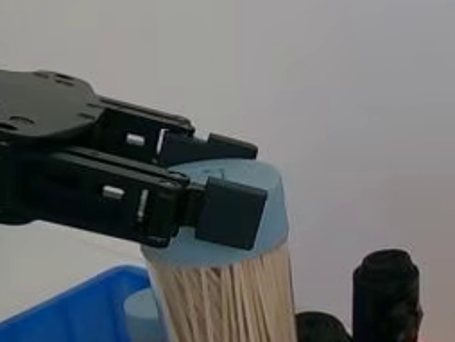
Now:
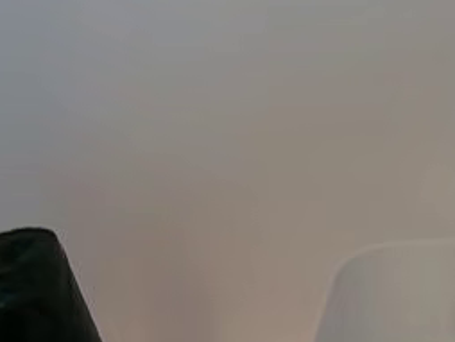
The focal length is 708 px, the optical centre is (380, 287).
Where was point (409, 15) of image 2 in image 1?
out of view
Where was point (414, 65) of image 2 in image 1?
out of view
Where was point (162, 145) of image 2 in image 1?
out of view
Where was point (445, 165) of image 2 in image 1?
out of view
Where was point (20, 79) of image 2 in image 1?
out of view
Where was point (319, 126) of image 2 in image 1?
out of view
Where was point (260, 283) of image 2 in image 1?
out of view
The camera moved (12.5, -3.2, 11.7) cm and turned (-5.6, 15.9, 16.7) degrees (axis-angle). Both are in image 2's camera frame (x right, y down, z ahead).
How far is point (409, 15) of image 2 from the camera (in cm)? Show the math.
Match in image 1: out of view, so can't triangulate
Estimated depth: about 34.5 cm
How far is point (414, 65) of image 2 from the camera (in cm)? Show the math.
Match in image 1: out of view, so can't triangulate
Estimated depth: about 35.9 cm
